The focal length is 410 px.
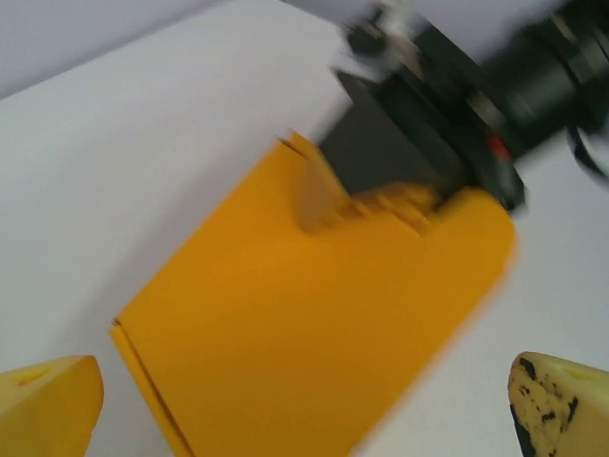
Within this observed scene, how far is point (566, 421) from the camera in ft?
0.251

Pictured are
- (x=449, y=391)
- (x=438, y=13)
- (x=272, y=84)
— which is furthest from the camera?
(x=438, y=13)

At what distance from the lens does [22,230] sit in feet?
1.126

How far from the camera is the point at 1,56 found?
41.3 cm

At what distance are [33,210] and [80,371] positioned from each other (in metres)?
0.334

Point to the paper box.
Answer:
(313, 329)

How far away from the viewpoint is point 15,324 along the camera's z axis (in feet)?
0.962

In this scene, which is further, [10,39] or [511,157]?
[10,39]

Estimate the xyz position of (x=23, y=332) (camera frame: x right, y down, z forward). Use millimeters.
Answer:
(-206, 76, 290)

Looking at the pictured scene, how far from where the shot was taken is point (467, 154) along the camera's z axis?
6.71 inches

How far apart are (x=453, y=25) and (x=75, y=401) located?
666 mm

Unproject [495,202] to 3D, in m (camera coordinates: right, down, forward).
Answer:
(0.084, -0.012, 0.178)

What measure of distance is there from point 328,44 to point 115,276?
0.461m

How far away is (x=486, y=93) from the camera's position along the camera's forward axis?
0.555ft

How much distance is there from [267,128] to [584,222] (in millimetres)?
365

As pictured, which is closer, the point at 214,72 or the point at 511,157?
the point at 511,157

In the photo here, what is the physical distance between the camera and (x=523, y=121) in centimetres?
16.6

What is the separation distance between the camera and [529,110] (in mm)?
166
